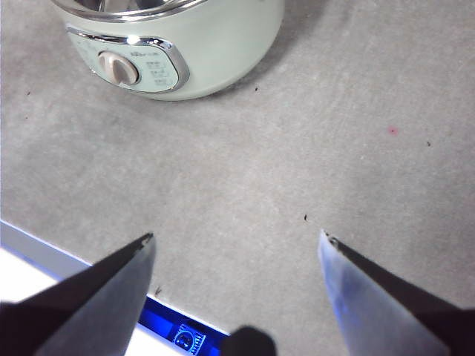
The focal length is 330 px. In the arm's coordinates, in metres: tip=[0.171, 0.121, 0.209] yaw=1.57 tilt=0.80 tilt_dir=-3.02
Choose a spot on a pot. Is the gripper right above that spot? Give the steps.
Pot: at (171, 44)
Spot straight below the gripper: (267, 290)
Gap right in the picture ≈ -0.075 m
Gap up in the picture ≈ 0.202 m
Picture right, in the arm's axes = (cos(yaw), sin(yaw)) = (cos(1.57), sin(1.57)) = (0.001, 1.000)
Picture up, in the arm's axes = (-sin(yaw), cos(yaw)) = (-1.000, 0.001)
Move = gap right * picture right + gap up * picture up = -0.075 * (0.001, 1.000) + 0.202 * (-1.000, 0.001) = (-0.202, -0.075) m
Target = tip + move = (0.171, 0.121) + (-0.202, -0.075) = (-0.031, 0.046) m
Length of the move = sqrt((-0.202)^2 + (-0.075)^2) = 0.215 m
Lined up (within 0.02 m)? 0.215 >= 0.02, so no
